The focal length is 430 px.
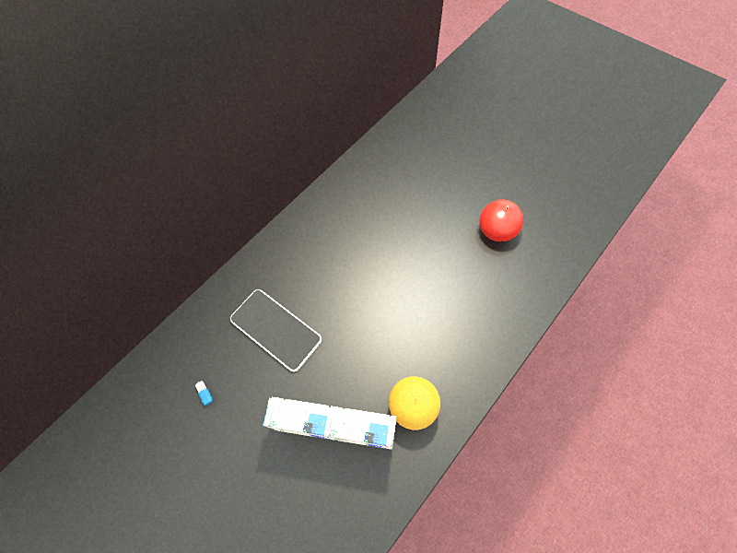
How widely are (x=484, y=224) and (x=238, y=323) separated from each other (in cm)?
45.8

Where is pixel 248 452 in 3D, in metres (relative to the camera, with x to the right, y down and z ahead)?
(-0.183, 0.267, 0.650)

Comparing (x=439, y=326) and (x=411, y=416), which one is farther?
(x=439, y=326)

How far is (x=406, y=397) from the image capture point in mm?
607

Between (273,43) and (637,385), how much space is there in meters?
1.506

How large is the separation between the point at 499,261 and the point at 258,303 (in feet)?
1.421

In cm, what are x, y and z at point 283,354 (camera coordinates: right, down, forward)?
(-14.0, 12.8, 70.2)

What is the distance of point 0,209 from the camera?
651 mm

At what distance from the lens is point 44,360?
2.938 feet

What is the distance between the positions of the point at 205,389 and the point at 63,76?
50.2cm

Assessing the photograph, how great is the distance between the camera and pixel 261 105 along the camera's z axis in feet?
3.091

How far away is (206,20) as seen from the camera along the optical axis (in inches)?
28.65

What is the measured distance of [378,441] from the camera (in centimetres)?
56.3

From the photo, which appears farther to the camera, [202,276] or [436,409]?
[202,276]

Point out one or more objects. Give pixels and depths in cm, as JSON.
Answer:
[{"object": "box", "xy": [331, 422], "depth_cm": 57.4}, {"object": "plug", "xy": [204, 394], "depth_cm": 67.7}, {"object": "phone", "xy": [276, 330], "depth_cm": 72.0}]

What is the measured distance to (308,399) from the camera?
679mm

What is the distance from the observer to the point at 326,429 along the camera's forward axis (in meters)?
0.571
